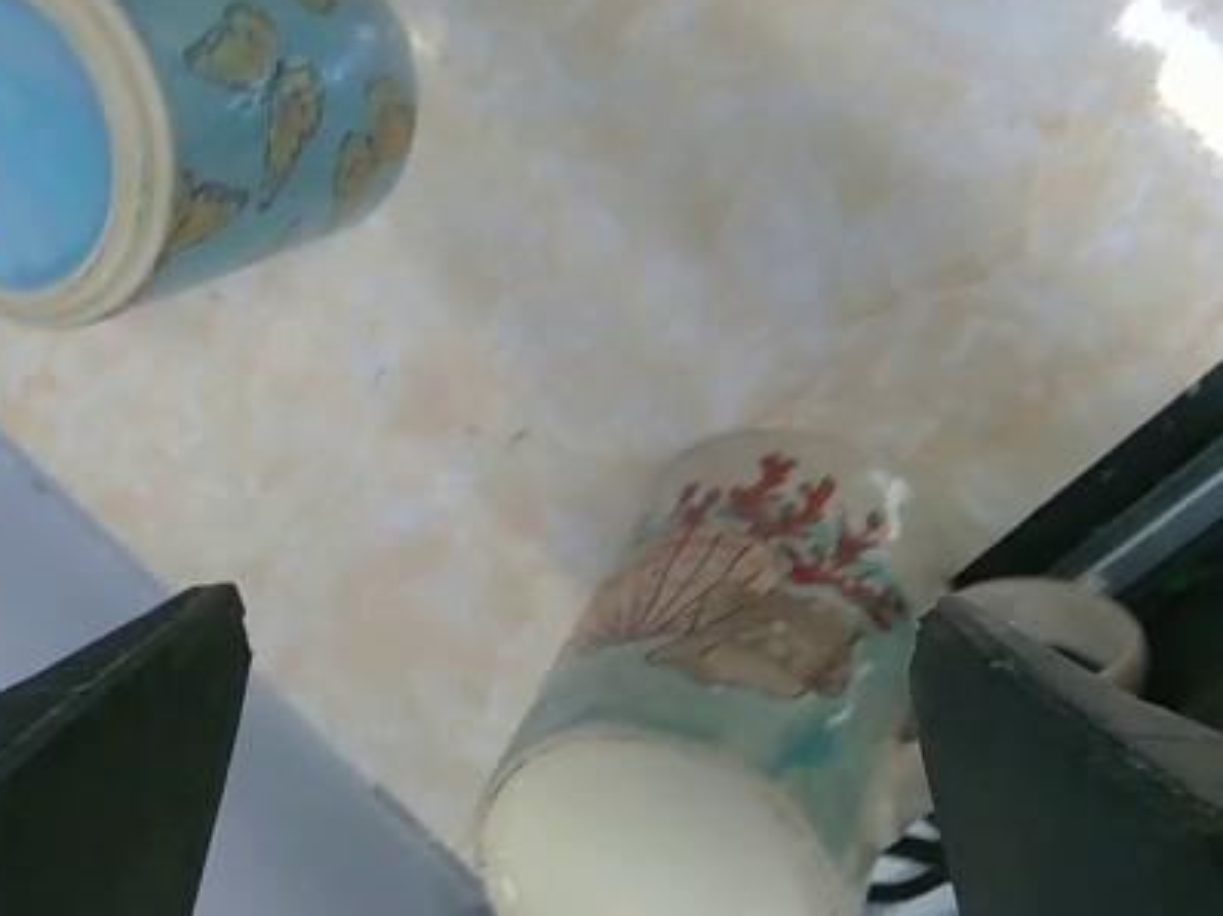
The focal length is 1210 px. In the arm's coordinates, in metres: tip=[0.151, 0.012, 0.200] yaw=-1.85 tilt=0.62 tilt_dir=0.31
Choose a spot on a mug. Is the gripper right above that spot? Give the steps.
Mug: pixel (106, 112)
Spot straight below the gripper: (846, 301)
Gap right in the picture ≈ -0.126 m
Gap up in the picture ≈ 0.055 m
Picture right, in the arm's axes = (cos(yaw), sin(yaw)) = (cos(-1.85), sin(-1.85)) = (-0.276, -0.961)
Picture up, in the arm's axes = (-sin(yaw), cos(yaw)) = (0.961, -0.276)
Move = gap right × picture right + gap up × picture up = -0.126 × (-0.276, -0.961) + 0.055 × (0.961, -0.276) = (0.088, 0.106) m
Goal = tip + move = (0.151, 0.012) + (0.088, 0.106) = (0.239, 0.118) m
Length of the move = √(0.088² + 0.106²) = 0.138 m
Lined up (within 0.02 m)? 0.138 ≥ 0.02, so no
